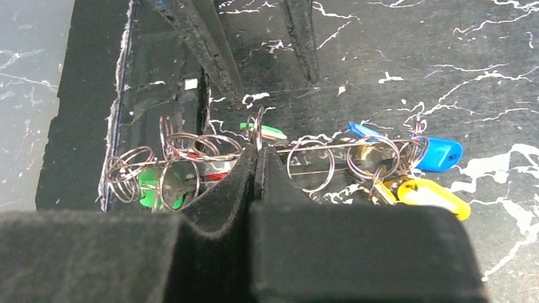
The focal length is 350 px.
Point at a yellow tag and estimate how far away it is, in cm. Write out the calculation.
Location: (421, 191)
Opposite edges: (399, 186), (470, 207)
Apparent size = √((470 − 399)² + (207 − 186)²) = 74 px
True size ≈ 4.1 cm
Depth = focal length × true size / apparent size = 350 × 4.1 / 74 = 19.4 cm
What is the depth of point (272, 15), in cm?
28.3
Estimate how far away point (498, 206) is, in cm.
20.7
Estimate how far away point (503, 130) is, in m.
0.22
